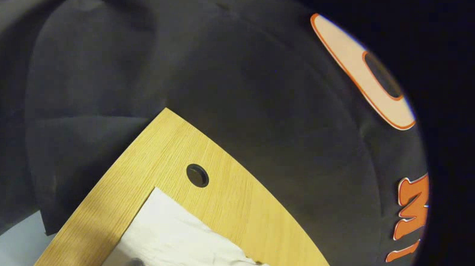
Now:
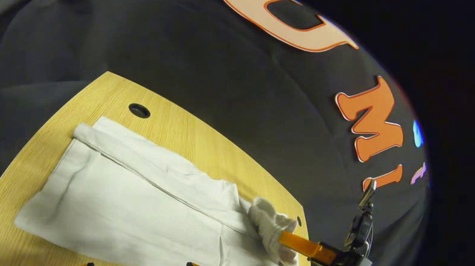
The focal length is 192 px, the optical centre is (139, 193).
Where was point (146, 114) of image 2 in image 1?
[204, 181]
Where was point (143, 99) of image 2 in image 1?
[203, 156]
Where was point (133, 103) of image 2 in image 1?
[191, 164]
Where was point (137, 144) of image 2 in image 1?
[189, 230]
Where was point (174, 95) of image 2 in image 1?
[239, 151]
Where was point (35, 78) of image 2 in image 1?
[77, 112]
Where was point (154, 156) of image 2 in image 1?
[203, 246]
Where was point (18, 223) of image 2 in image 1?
out of view
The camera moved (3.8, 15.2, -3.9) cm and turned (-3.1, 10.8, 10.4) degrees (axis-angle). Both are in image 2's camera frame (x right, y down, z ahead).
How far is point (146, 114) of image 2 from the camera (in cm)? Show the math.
Same point in image 1: (204, 181)
Lens distortion: too large to triangulate
Depth ≈ 44.3 cm
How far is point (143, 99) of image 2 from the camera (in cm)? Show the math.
Same point in image 1: (203, 156)
Lens distortion: too large to triangulate
Depth ≈ 47.7 cm
